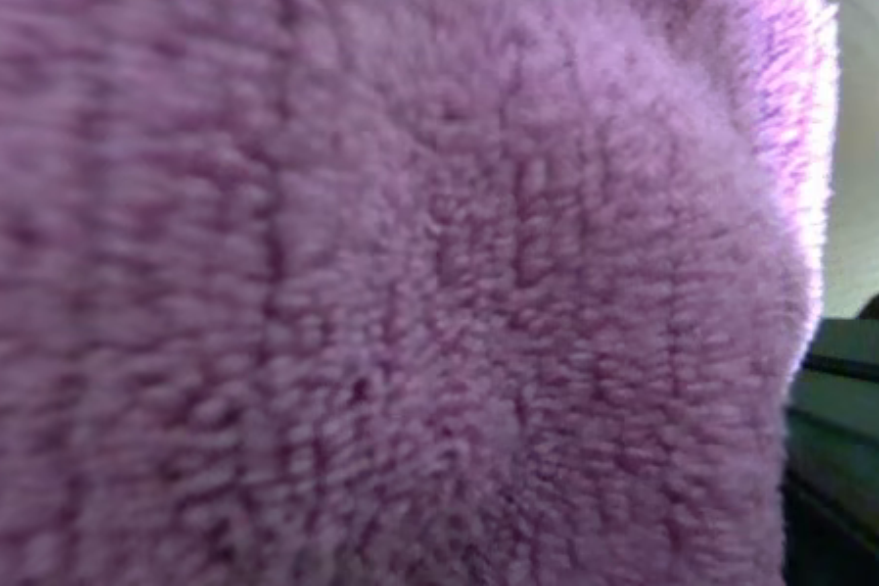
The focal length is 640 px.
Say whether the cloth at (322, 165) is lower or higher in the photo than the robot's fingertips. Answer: In the photo, the cloth at (322, 165) appears higher than the robot's fingertips.
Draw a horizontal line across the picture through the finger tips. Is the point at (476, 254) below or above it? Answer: The point at (476, 254) appears above the finger tips in the picture.
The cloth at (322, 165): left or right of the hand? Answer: Looks like left.
